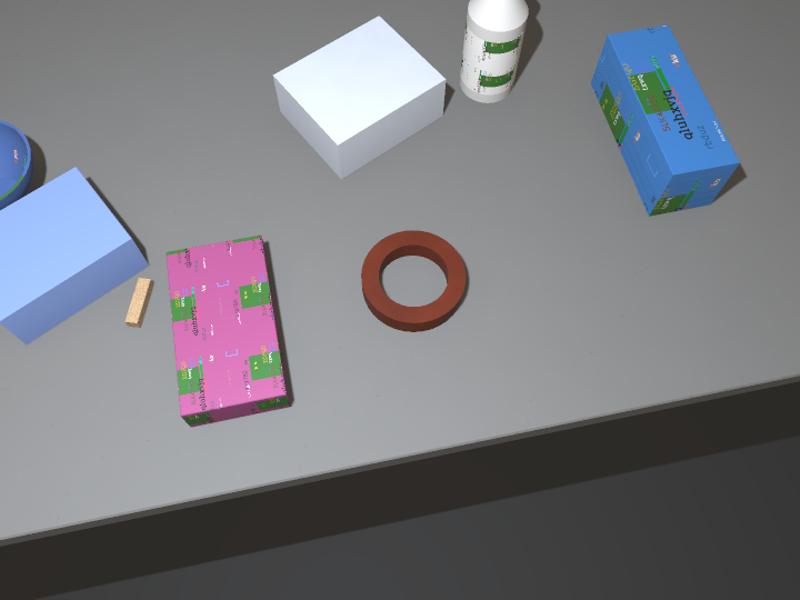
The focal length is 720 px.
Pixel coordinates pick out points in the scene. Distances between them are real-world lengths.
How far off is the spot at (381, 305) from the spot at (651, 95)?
roughly 39 cm
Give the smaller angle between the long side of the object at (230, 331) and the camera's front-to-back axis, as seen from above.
roughly 13°
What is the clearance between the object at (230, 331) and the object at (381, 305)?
roughly 10 cm
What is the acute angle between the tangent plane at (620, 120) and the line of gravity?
roughly 0°
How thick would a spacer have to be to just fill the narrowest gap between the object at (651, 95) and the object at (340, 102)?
roughly 20 cm
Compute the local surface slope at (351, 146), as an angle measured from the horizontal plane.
roughly 90°
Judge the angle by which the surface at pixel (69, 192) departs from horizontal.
roughly 0°
